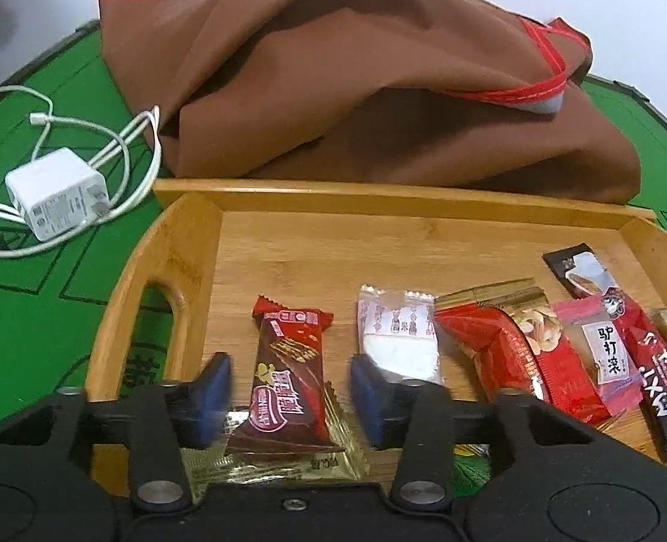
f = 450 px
**Which is nearer to us in this shot, the point at column 449, row 184 or the point at column 144, row 21? Reply in plain English.**
The point at column 449, row 184, by the look of it.

**Tell me the distance from the viewpoint to the point at column 238, row 227. Reply in plain English.**
Depth: 254 millimeters.

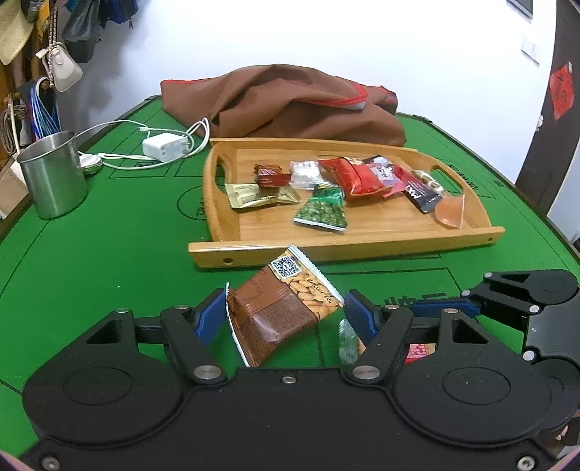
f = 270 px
**Which is nearer to us in this shot, the point at column 366, row 25 or the point at column 511, row 259? Reply in plain English.**
The point at column 511, row 259, by the look of it.

**Tell me the distance from the viewpoint to the point at column 425, row 219. Reply in plain English.**
Depth: 309 millimeters.

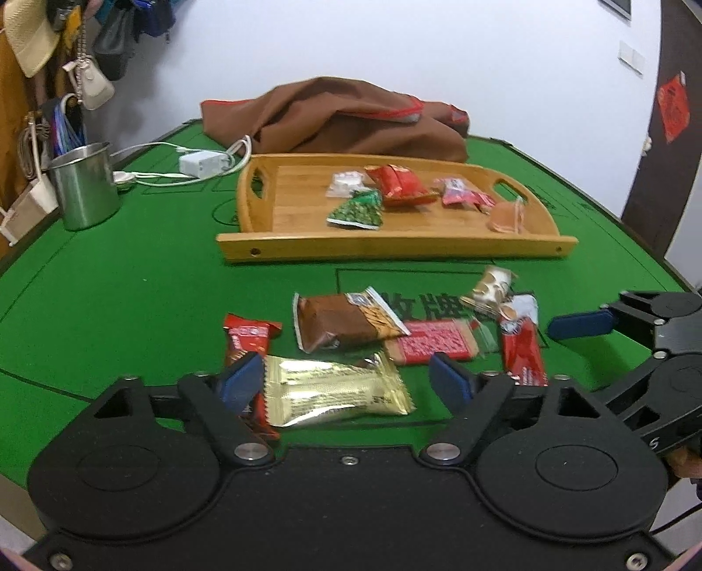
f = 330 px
**Which is nearer to us in this shot, the point at column 356, row 398 or the point at column 453, row 377? Reply in plain English.**
The point at column 453, row 377, by the look of it.

**Tell me the distance from the viewpoint to the point at column 339, row 96. Reply in plain English.**
Depth: 470 millimeters.

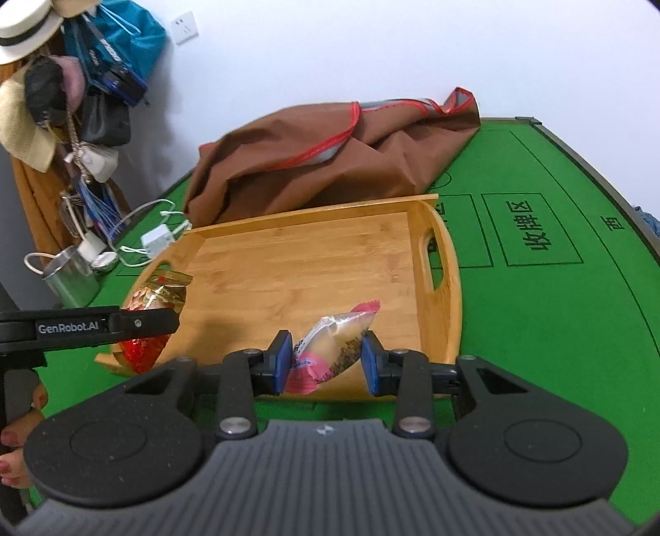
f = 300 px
**Which is nearer to us in this shot, the point at column 183, row 378 or the point at column 178, row 213? Reply in plain English.**
The point at column 183, row 378, by the look of it.

**Tell me the distance from the viewpoint to the point at column 347, row 254. Reply in plain English.**
Depth: 339 millimeters.

